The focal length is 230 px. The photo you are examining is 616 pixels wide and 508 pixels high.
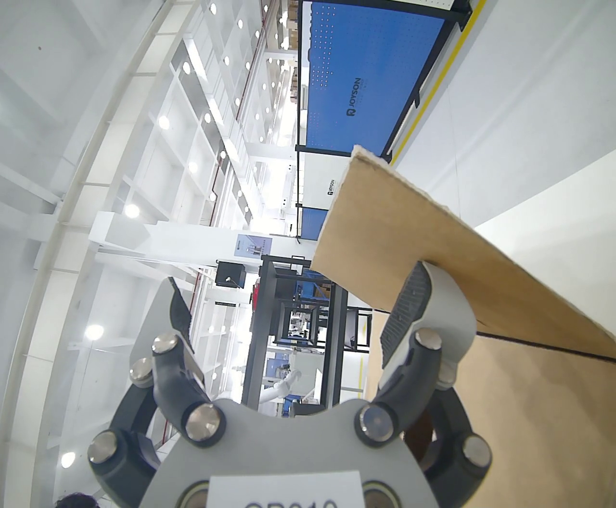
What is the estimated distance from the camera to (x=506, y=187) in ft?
3.360

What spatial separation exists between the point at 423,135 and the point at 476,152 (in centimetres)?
87.2

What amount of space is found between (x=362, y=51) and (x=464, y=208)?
1494 mm

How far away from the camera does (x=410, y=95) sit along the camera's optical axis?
2.037 meters

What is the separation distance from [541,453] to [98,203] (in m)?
4.792

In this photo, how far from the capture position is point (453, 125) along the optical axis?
1502 millimetres

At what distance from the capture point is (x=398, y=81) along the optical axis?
191.8cm

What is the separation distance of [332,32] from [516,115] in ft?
4.767

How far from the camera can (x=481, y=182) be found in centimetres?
119.6

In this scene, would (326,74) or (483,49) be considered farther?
(326,74)

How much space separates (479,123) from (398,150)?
4.589 ft

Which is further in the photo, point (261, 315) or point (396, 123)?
point (396, 123)

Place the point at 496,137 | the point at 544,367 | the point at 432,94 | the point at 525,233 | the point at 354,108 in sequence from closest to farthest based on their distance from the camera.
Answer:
the point at 544,367 → the point at 525,233 → the point at 496,137 → the point at 432,94 → the point at 354,108

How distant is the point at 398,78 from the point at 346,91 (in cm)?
46.2

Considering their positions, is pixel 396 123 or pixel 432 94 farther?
pixel 396 123

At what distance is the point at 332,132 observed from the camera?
2.552m

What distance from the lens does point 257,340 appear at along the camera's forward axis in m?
0.884

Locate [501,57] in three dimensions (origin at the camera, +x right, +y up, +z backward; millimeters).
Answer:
(1058, 1081, -1048)

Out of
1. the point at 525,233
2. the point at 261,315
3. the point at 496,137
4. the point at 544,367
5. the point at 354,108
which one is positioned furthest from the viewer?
the point at 354,108

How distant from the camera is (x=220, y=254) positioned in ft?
13.911

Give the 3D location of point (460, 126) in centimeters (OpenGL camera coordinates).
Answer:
(105.1, 89.0, -142.2)

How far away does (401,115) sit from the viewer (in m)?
2.243

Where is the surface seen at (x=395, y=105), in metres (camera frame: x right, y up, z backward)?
(0.935, 1.538, -2.155)
